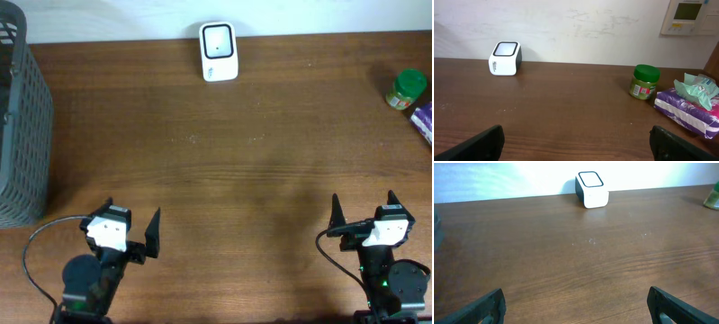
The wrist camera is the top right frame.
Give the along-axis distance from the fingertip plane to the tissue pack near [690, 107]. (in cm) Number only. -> 18.2
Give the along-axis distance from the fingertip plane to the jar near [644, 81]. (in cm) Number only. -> 27.8
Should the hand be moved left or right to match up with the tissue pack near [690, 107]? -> right
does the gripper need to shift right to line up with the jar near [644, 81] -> Yes.
